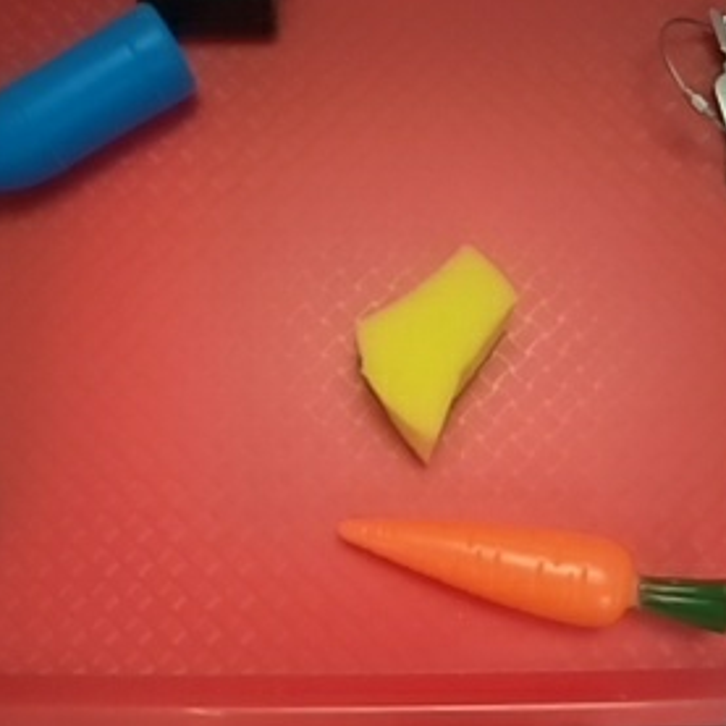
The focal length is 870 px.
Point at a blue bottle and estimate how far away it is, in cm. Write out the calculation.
Pixel: (124, 72)
Edges: (10, 85), (61, 170)
Size in pixels = sqrt((61 - 10)^2 + (170 - 85)^2) = 99 px
True size ≈ 3.2 cm
Distance from the camera = focal length * true size / size in pixels = 870 * 3.2 / 99 = 28.1 cm
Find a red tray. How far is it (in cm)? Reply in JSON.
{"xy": [119, 342], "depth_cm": 29.8}
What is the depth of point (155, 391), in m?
0.297
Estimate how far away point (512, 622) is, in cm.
29.3
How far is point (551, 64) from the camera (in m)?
0.310
